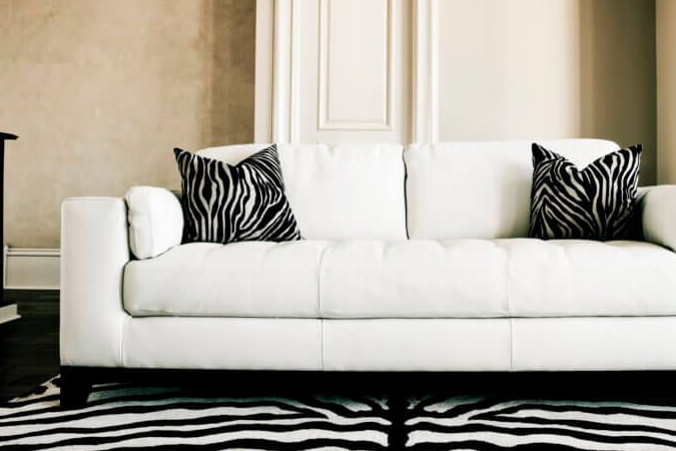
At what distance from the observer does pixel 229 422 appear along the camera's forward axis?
5.32 ft

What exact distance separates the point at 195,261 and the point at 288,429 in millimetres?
529

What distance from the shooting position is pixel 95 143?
423 centimetres

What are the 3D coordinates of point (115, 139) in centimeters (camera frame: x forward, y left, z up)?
(420, 151, 59)

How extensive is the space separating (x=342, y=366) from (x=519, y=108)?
7.77ft

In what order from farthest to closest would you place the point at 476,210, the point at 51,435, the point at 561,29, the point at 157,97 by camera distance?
the point at 157,97 → the point at 561,29 → the point at 476,210 → the point at 51,435

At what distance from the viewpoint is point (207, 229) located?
199cm

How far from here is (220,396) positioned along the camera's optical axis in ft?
6.05

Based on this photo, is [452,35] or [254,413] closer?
[254,413]

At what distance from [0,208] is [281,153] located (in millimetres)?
1730

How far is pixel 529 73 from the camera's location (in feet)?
11.4

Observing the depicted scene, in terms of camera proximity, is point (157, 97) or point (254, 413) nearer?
point (254, 413)

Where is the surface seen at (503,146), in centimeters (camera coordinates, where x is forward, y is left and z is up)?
(228, -65, 31)

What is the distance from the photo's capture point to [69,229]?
1739mm

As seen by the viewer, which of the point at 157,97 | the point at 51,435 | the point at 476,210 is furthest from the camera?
the point at 157,97

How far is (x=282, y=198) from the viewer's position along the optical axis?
212 cm

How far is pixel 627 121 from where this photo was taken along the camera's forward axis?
3405mm

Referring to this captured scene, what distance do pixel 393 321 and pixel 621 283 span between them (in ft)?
2.06

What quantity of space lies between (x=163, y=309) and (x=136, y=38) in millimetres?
2991

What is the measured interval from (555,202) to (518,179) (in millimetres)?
260

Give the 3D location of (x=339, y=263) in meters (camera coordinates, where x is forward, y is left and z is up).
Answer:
(1.68, -0.01, -0.10)

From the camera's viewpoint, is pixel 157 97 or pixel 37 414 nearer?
pixel 37 414

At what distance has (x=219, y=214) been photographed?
6.55ft
